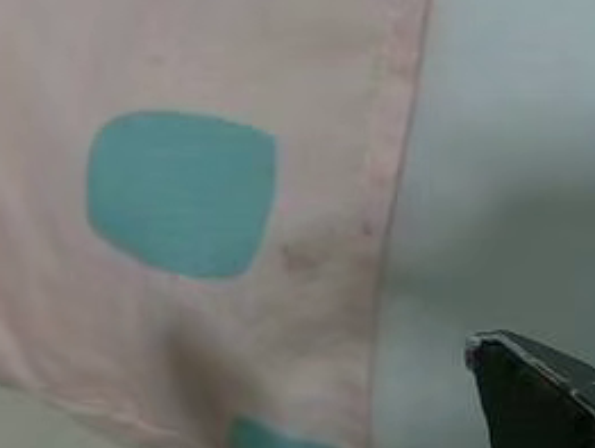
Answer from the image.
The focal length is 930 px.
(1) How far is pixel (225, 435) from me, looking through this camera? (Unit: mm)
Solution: Around 183 millimetres.
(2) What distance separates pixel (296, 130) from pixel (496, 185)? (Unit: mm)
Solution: Around 34 millimetres.
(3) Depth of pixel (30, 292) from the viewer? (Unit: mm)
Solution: Around 192 millimetres.
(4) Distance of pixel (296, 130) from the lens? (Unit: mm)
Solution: Around 162 millimetres.
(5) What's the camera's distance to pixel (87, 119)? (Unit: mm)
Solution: Around 176 millimetres.
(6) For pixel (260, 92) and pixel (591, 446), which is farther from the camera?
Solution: Pixel (260, 92).
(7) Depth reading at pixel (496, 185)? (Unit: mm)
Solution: Around 156 millimetres.
